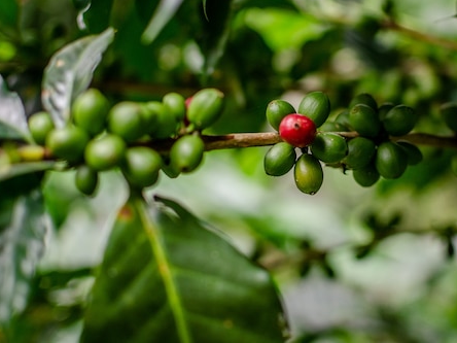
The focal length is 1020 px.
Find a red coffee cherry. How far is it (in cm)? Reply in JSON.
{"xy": [297, 130], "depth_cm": 35.0}
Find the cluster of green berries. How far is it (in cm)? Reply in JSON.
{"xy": [129, 136], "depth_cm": 35.3}
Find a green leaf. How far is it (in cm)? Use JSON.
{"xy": [72, 73], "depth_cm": 38.3}
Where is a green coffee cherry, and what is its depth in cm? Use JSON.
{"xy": [91, 111], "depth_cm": 35.5}
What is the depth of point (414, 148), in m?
0.40
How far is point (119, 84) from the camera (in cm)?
53.2
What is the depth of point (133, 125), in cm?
35.0
